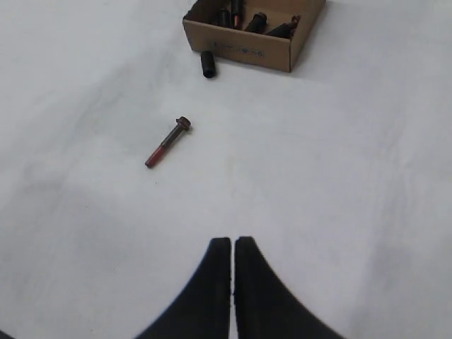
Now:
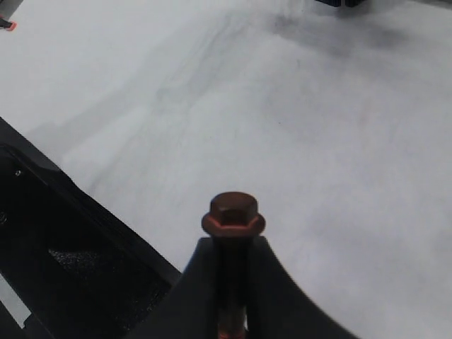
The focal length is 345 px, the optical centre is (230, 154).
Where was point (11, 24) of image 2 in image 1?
out of view
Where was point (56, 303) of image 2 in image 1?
out of view
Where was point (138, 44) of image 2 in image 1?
[3, 124]
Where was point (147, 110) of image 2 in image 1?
[13, 189]
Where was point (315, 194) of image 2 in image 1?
[195, 247]
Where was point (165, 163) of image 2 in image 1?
[34, 243]
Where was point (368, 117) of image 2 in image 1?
[234, 167]
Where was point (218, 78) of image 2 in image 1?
[91, 148]
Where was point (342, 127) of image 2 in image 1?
[213, 179]
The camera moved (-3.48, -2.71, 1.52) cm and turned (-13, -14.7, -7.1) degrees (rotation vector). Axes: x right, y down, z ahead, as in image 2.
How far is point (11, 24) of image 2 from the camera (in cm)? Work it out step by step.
Same point in image 1: out of view, so can't triangulate
Depth by eye ≈ 61.5 cm
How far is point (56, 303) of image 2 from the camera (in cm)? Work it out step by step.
Same point in image 1: out of view, so can't triangulate
Depth by eye ≈ 38.7 cm
